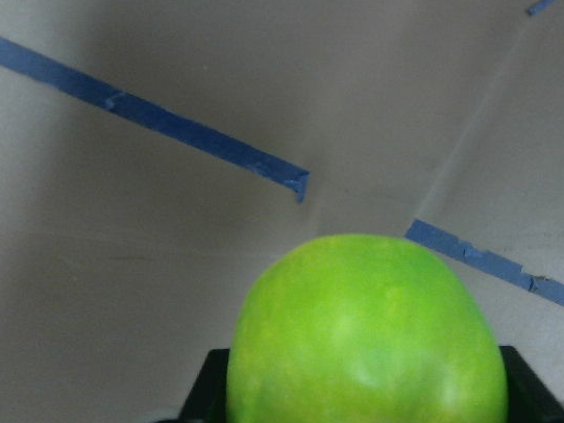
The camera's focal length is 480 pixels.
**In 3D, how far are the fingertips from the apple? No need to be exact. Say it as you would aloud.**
Four centimetres.

